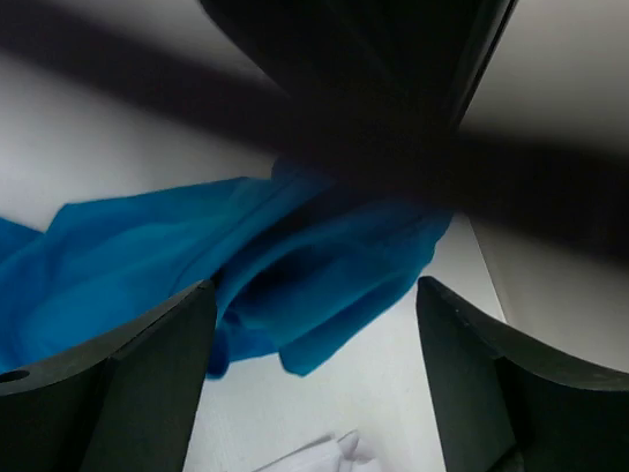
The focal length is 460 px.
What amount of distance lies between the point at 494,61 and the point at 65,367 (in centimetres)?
69.8

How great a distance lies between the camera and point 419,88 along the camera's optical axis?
101 millimetres

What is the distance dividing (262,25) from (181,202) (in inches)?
14.11

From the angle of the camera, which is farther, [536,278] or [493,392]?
[536,278]

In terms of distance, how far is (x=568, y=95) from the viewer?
569 mm

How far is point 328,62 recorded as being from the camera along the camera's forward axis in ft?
0.346

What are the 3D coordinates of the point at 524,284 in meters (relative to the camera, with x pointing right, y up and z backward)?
(0.306, -0.071, -0.652)

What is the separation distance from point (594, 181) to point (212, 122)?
0.471 m

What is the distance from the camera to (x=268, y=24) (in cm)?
9.8

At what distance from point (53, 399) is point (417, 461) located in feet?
1.699

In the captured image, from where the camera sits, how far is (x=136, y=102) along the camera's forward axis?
453 mm

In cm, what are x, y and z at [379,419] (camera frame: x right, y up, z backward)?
(7.0, -19.9, -49.3)

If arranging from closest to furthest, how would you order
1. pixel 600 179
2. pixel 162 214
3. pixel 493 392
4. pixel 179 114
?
pixel 493 392
pixel 162 214
pixel 179 114
pixel 600 179

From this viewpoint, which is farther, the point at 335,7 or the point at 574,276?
the point at 574,276

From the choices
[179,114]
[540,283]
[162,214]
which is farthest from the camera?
[540,283]

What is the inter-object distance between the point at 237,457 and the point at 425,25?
404 millimetres

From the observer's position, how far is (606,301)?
56.4 centimetres

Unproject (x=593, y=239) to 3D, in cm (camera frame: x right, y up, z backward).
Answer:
(35.9, -0.5, -56.8)

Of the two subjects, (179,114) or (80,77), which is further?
(179,114)

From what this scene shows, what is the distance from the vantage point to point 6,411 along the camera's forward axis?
55 millimetres

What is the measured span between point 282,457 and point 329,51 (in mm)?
408

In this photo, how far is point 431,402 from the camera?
1.772 ft

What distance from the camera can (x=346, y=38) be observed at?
0.097 metres
